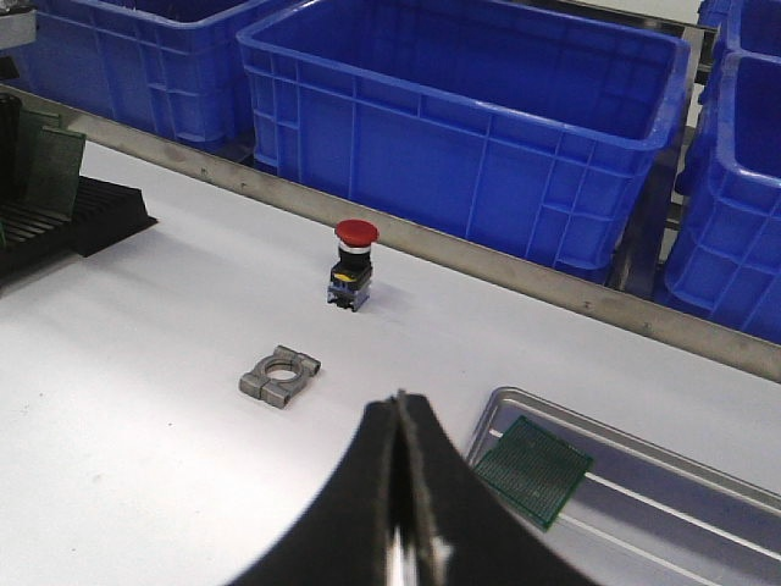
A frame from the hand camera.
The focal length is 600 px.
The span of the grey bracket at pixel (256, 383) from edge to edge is 0.05 m.
